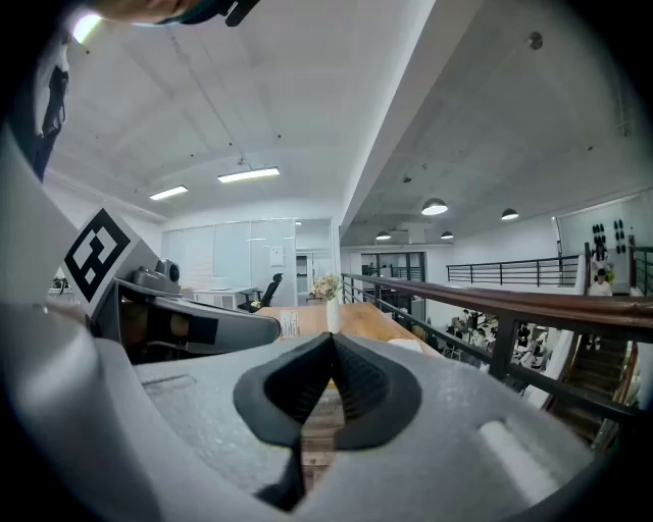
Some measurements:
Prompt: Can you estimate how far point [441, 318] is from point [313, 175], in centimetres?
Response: About 707.8 cm, straight-line.

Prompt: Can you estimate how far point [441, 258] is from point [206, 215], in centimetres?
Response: About 853.8 cm, straight-line.

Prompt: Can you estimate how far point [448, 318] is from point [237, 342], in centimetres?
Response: About 743.2 cm, straight-line.

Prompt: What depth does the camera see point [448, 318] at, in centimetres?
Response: 515.0 cm.

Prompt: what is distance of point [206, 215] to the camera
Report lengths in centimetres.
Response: The depth is 349.1 cm.

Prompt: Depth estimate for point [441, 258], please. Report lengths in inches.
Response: 227.1 in.

